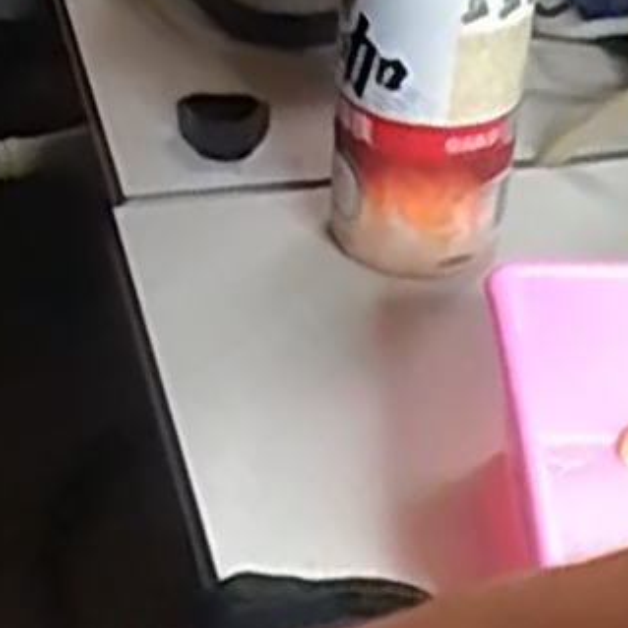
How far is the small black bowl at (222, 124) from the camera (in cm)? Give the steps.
Edge pixels: (176, 124), (270, 124)
Real size: about 4.1 cm
Size in the image = 270 - 176 = 94 px
Focal length: about 1450 px
Depth = focal length * real size / size in the image = 1450 * 4.1 / 94 = 63.2 cm
